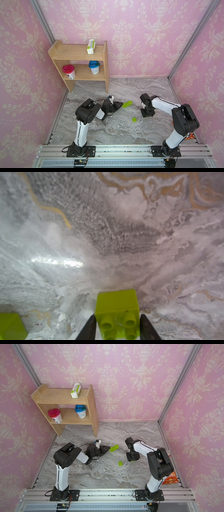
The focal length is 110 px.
how far from the single square lego brick located at (117, 303) are the gripper tips right now
(in millimetres) A rough figure will do. Leave out the unit.
22
